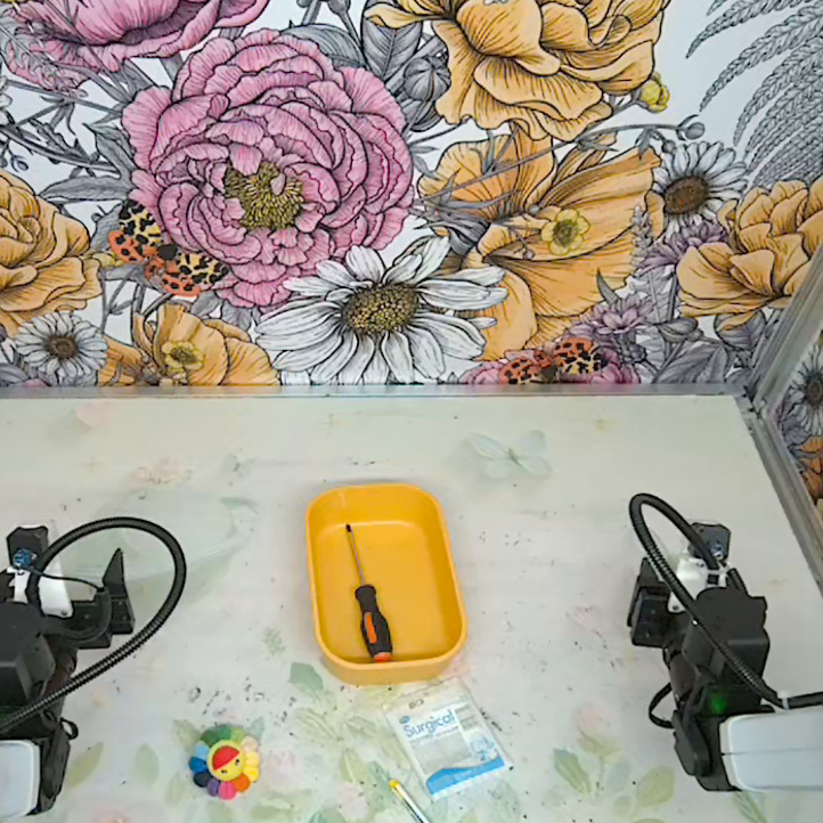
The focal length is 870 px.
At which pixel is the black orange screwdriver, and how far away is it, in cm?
(375, 630), 95.9 cm
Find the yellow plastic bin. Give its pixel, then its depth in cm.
(405, 540), 107.6 cm
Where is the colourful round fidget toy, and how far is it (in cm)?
(223, 762), 88.1 cm
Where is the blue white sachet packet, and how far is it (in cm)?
(450, 749), 90.5 cm
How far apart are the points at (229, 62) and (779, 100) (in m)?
0.61
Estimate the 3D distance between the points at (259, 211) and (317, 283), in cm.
12.3
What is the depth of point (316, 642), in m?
0.92
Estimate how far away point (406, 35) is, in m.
0.91
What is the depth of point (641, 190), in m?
1.05
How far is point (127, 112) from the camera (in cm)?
96.5
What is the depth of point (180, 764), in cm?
89.4
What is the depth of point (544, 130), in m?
0.98
